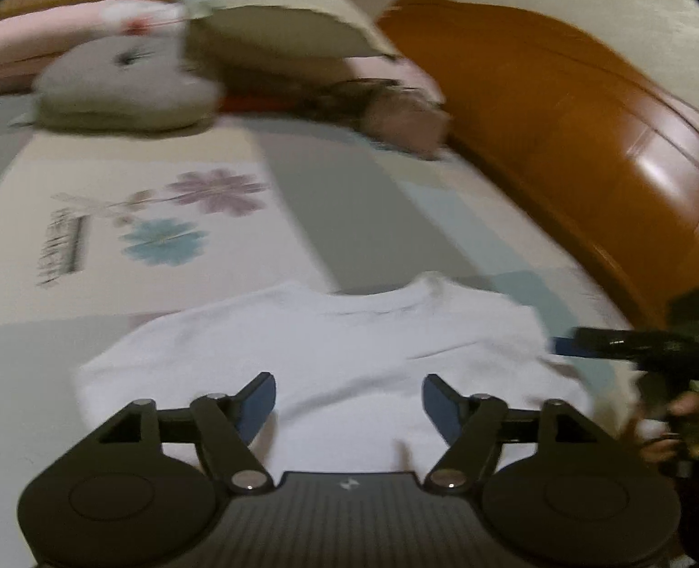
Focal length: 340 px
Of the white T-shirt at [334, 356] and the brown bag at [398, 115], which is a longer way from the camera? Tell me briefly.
Probably the brown bag.
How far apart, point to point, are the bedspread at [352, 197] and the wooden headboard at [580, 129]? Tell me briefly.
Roughly 76.2 cm in a straight line.
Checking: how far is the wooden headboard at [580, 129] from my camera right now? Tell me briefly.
Roughly 71.1 cm from the viewpoint.
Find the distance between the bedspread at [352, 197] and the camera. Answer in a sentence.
That's 44.7 cm.
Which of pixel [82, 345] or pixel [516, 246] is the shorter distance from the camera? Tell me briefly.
Looks like pixel [82, 345].
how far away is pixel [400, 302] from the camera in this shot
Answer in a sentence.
I'd estimate 31.3 cm.
